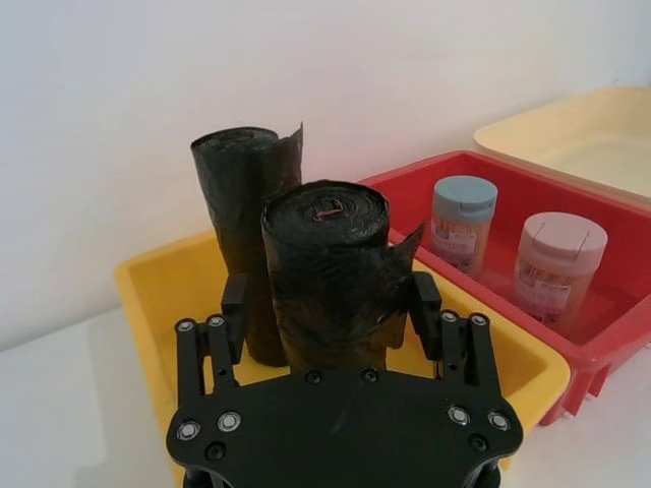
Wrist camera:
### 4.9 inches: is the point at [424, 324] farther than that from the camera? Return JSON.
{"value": true}

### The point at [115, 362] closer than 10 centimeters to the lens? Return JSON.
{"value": false}

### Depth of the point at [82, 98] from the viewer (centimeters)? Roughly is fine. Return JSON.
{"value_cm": 26}

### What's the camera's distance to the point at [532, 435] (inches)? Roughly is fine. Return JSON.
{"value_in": 9}

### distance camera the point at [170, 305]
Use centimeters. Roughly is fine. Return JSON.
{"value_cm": 29}

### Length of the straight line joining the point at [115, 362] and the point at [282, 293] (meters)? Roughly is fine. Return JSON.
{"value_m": 0.20}

